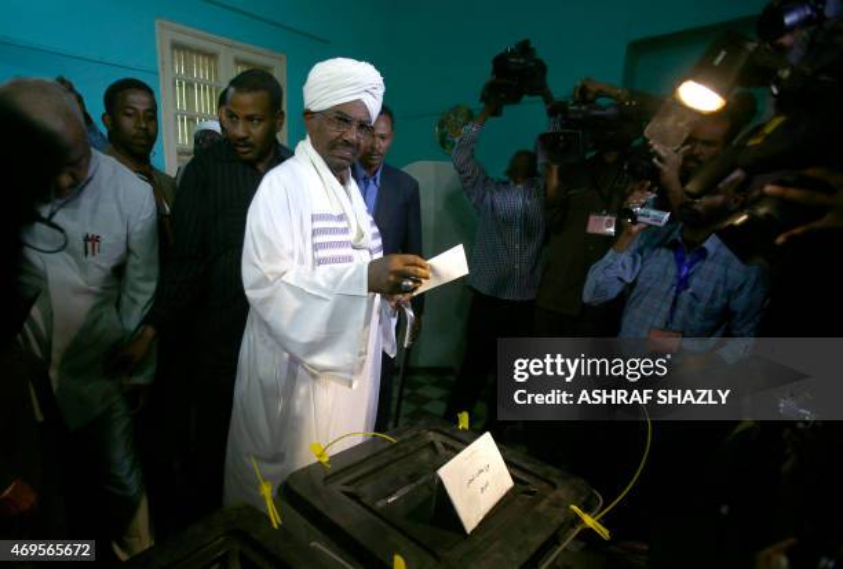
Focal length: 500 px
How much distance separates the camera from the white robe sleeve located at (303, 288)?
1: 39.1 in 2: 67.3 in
1
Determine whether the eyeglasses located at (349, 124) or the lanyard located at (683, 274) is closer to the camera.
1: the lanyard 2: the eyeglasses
2
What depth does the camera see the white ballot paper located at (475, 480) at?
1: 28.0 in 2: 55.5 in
1
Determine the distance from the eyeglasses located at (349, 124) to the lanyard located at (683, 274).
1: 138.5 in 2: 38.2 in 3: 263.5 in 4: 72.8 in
2
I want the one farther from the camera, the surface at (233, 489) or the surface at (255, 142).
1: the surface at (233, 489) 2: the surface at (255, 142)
2
